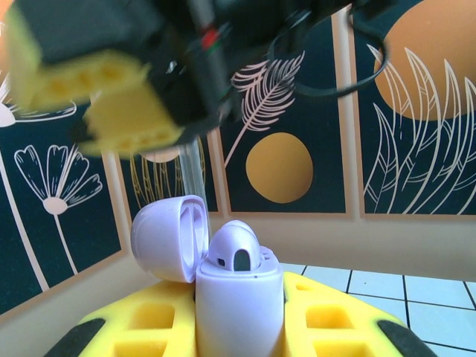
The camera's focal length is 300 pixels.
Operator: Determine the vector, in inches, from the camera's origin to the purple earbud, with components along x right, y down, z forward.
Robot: (0.0, 0.6, 2.5)
